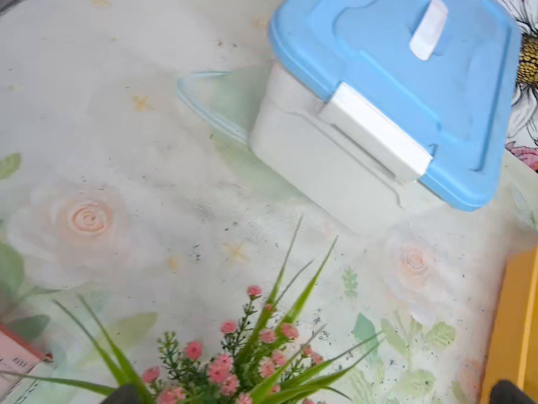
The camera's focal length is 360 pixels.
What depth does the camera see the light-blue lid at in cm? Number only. 31.1
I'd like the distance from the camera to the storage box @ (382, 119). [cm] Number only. 28.6
